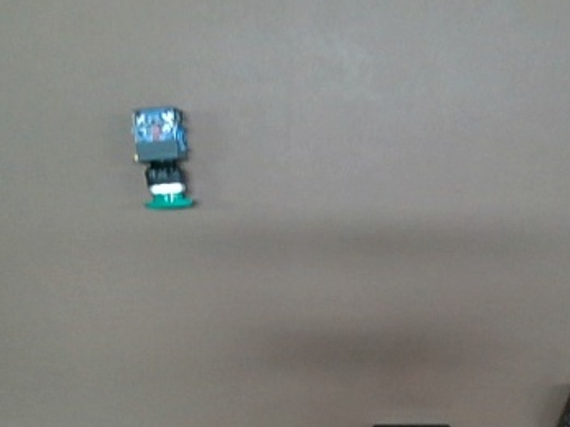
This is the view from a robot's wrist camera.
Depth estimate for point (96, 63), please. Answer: Estimated at 54.4 centimeters.
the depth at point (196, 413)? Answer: 57.1 centimeters from the camera.
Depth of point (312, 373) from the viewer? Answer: Approximately 55.5 centimeters.
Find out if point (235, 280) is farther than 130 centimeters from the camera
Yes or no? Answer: no
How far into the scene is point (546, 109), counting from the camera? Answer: Around 50.7 centimeters.
